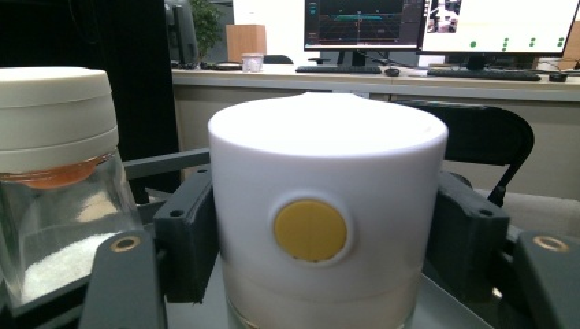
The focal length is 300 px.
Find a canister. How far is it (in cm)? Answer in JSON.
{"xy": [327, 150], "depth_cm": 6.0}
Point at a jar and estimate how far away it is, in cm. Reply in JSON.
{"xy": [59, 170], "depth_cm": 13.5}
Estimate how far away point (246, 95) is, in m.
1.599
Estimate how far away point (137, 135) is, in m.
1.504
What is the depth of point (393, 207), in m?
0.065
